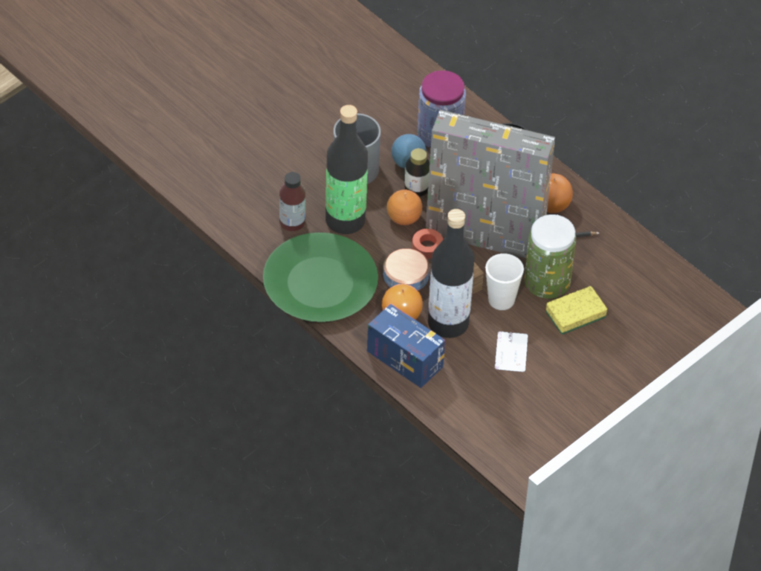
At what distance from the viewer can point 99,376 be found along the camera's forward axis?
6170 millimetres

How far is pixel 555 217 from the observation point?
5205 mm

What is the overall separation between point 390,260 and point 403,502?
0.868 m

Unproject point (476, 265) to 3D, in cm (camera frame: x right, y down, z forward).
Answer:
(17.8, -3.6, 525.9)

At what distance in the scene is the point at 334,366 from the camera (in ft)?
20.359

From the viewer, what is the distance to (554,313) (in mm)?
5221

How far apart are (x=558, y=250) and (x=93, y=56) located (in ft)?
3.532

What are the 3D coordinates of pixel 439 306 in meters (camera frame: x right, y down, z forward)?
(0.107, 0.038, 5.149)

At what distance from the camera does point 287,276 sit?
528.6cm

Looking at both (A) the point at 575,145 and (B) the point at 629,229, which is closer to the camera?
(B) the point at 629,229

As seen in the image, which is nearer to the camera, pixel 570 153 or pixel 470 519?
pixel 470 519

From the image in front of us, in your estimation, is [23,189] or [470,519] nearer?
[470,519]

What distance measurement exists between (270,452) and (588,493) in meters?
1.174

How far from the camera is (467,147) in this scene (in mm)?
5149

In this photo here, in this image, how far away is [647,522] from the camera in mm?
5355

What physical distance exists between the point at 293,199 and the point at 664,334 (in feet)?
2.395

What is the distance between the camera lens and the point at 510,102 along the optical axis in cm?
671.5
